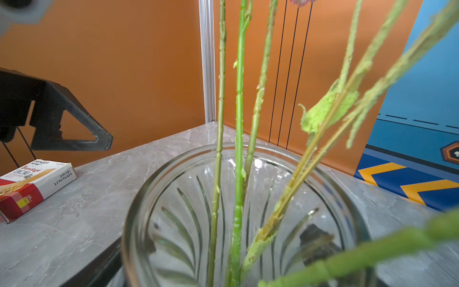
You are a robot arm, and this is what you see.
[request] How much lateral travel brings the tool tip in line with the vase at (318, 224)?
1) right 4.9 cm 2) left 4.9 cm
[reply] 1
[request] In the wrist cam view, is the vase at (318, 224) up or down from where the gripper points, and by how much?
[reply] Up 1.4 cm.
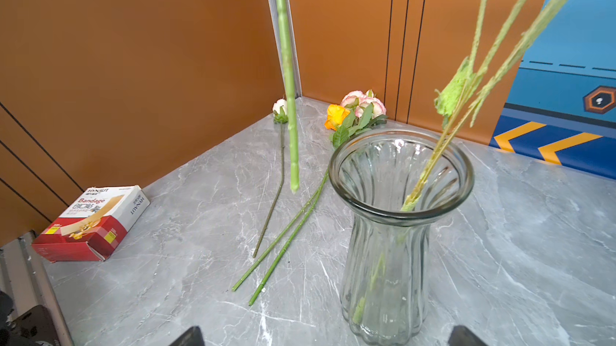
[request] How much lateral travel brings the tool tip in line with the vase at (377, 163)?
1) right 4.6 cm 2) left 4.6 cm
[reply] 1
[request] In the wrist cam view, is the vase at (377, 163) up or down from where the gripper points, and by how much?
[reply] Up 1.6 cm.
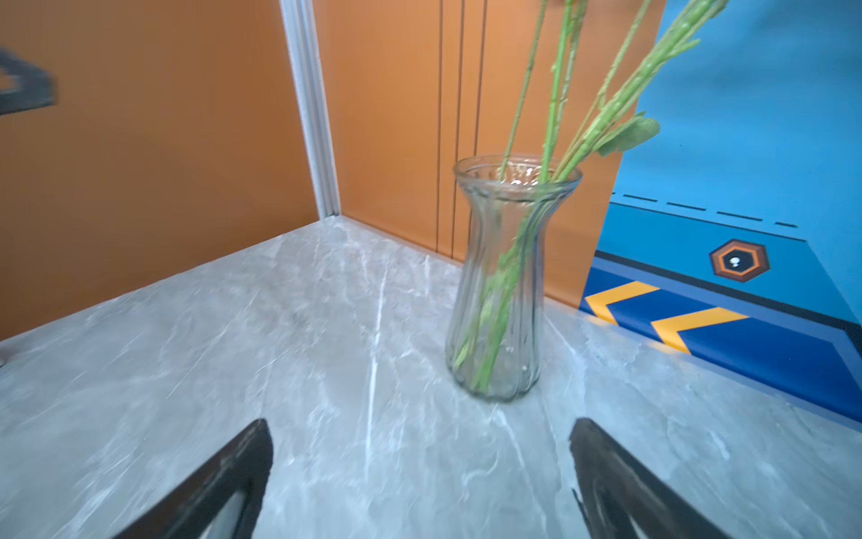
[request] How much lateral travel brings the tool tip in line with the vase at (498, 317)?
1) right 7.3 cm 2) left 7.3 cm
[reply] 1
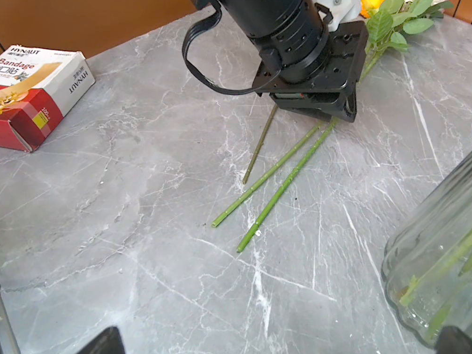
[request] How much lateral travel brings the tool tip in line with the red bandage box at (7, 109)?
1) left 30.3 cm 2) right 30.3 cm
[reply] 1
